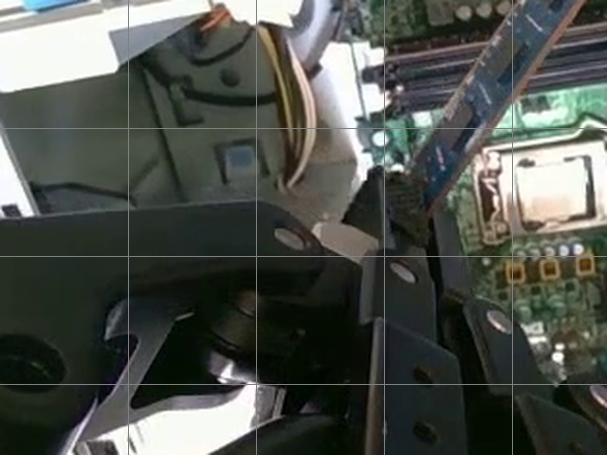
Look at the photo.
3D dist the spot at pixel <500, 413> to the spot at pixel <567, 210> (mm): 300
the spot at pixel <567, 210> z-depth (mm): 374
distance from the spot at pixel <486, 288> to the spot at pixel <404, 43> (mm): 141
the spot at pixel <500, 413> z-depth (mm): 96
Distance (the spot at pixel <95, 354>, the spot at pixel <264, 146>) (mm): 332
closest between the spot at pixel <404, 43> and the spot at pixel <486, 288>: spot at pixel <404, 43>
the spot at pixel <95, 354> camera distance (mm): 76
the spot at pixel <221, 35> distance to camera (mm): 384
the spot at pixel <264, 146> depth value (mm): 403
